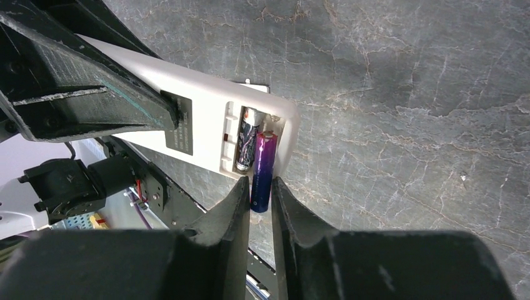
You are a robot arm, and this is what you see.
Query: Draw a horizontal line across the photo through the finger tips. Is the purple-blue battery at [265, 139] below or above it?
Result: above
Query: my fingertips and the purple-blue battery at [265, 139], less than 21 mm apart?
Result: nope
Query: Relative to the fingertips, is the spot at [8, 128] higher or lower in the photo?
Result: higher
